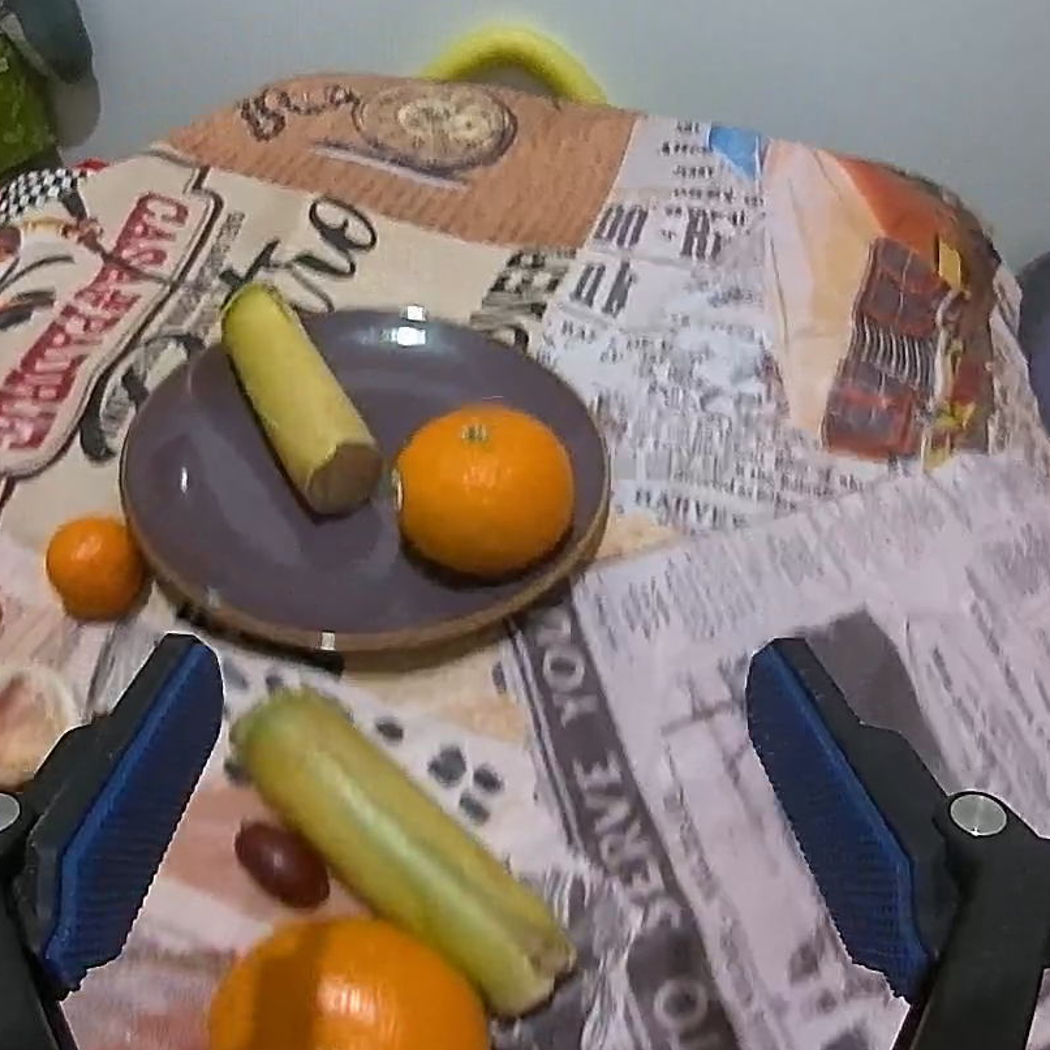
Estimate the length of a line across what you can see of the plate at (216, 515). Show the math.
Physical size ~ 18.8 cm
Edges: (122, 504), (604, 456)
Apparent size = sqrt((604 - 122)**2 + (504 - 456)**2) = 484 px
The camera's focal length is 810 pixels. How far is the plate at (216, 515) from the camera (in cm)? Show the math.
Depth = focal length * physical size / apparent size = 810 * 18.8 / 484 = 31.5 cm
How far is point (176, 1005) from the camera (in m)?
0.17
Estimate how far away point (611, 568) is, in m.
0.30
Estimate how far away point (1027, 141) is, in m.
1.10
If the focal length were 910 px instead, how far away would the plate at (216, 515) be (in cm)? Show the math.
Depth = focal length * physical size / apparent size = 910 * 18.8 / 484 = 35.3 cm
